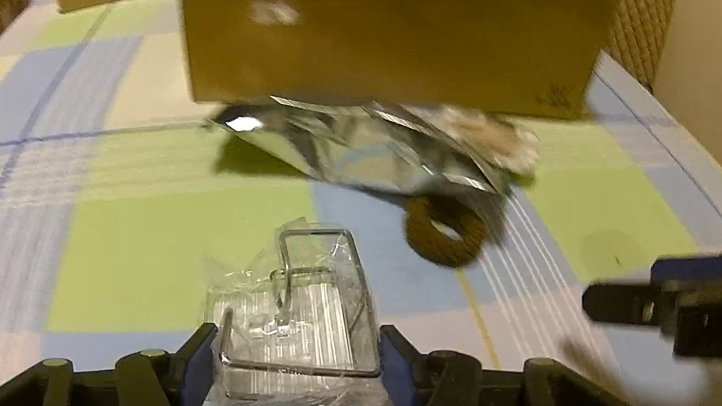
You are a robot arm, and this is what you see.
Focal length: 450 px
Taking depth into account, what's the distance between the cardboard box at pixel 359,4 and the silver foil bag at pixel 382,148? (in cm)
Approx. 10.8 cm.
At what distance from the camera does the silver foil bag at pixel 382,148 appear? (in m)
Approx. 0.243 m.
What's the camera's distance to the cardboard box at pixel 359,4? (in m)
Approx. 0.272 m.
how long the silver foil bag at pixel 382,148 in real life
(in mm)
Approx. 144 mm.
